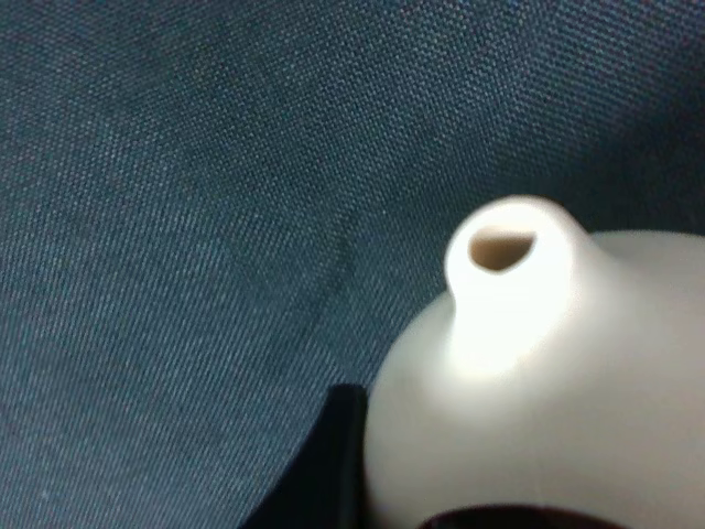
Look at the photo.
est. distance the surface at (29, 93) to the surface at (31, 287)	6.6 centimeters
the surface at (255, 92) or the surface at (30, 341) farther away	the surface at (30, 341)
distance from the surface at (131, 501) to the surface at (325, 131)	16.6 centimeters
depth at the surface at (18, 364)	24.5 centimeters
